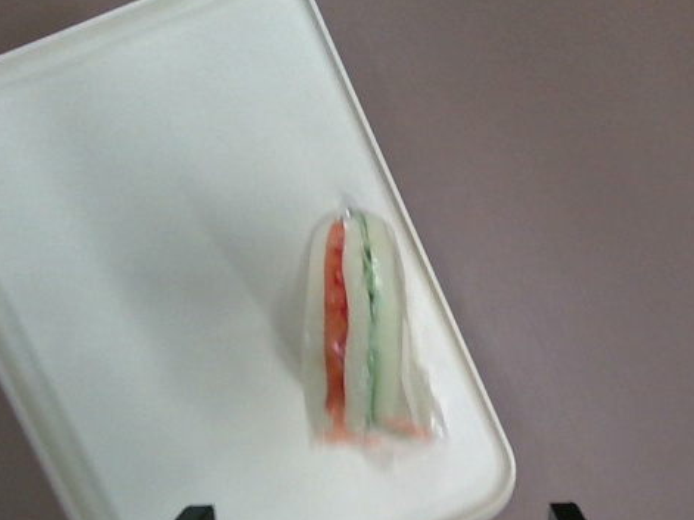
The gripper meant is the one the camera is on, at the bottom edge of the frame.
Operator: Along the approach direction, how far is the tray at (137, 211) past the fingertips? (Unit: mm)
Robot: 212
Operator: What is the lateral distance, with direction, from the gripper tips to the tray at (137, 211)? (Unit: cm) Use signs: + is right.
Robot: -17.1
